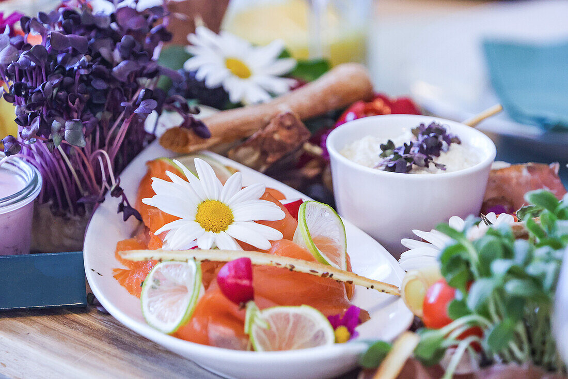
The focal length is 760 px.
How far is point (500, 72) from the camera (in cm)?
67.6
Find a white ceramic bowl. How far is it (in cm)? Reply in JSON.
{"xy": [404, 191], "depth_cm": 44.5}
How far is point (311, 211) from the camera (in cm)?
42.5
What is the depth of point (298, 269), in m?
0.39
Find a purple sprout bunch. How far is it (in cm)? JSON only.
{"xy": [417, 149], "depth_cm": 46.3}
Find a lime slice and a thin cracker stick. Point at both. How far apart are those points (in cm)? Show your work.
Lime slice: pixel (288, 329), depth ≈ 37.1 cm
Thin cracker stick: pixel (264, 262), depth ≈ 38.5 cm
Offset across the image ≈ 3.4 cm
Depth offset = 38.5 − 37.1 = 1.4 cm
Total distance = √(offset across the image² + depth offset²) = √(3.4² + 1.4²) = 3.7 cm
